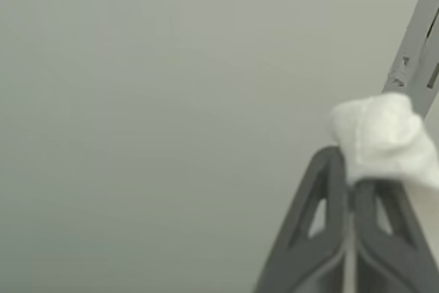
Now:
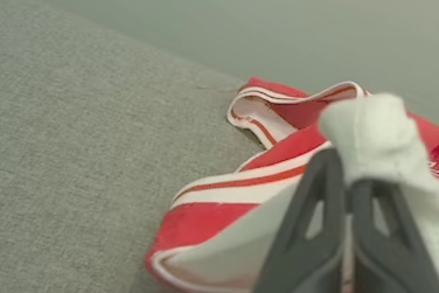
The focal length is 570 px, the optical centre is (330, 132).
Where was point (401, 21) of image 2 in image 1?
[257, 163]
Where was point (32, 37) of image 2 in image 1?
out of view
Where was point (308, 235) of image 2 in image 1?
on the gripper
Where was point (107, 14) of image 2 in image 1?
out of view
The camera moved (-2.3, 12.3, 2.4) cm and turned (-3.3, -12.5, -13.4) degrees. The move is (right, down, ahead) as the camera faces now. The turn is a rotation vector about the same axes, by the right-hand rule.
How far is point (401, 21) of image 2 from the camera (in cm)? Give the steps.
Match in image 1: (257, 163)
Lens distortion: small
Without the rotation = (257, 163) rotated by (3.3, 12.5, 13.4) degrees = (379, 127)
Parallax in y = 127 - 21 = 106 px
Pixels from centre = 127 - 132 = -5 px
Depth = (focal length * move down - pixels from centre * move ahead) / parallax = (570 * 12.3 - (-5) * 2.4) / 106 = (7011 - (-12)) / 106 = 7023 / 106 = 66.3 cm
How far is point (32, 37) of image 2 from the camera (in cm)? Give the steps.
Match in image 1: out of view, so can't triangulate
Depth by eye ~ 31.2 cm
